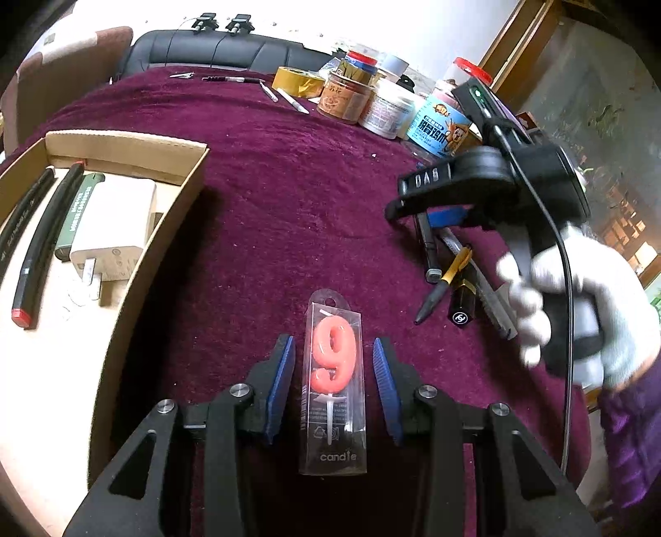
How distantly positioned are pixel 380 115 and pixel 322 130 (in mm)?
142

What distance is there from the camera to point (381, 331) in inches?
6.23

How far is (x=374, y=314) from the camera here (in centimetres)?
16.4

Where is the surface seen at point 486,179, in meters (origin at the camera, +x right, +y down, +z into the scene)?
(0.084, -0.054, 0.112)

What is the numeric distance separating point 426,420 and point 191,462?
79 millimetres

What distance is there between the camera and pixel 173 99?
0.248 m

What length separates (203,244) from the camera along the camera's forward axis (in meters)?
0.143

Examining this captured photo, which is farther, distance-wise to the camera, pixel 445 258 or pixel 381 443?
pixel 445 258

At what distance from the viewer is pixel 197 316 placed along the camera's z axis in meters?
0.117

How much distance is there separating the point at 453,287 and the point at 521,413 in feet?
0.465

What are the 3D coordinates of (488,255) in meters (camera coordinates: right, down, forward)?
(0.215, -0.033, 0.300)

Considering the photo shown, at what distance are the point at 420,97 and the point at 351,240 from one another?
403mm

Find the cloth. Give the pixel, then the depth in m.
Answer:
(288, 207), 0.194 m

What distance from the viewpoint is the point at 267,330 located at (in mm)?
129

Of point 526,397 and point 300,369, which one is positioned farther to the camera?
point 526,397

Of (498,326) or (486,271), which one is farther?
(486,271)

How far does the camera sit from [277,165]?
225 millimetres

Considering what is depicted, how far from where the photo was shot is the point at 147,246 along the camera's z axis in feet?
0.289
